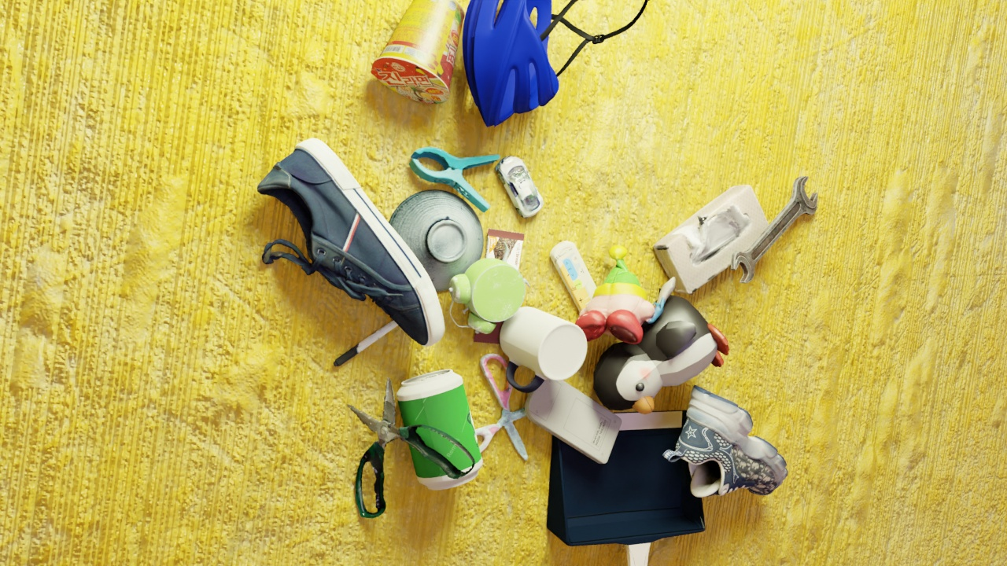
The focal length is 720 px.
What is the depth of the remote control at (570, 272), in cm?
104.2
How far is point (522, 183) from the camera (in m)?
0.980
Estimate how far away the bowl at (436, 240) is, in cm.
94.2
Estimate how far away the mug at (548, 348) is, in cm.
97.5
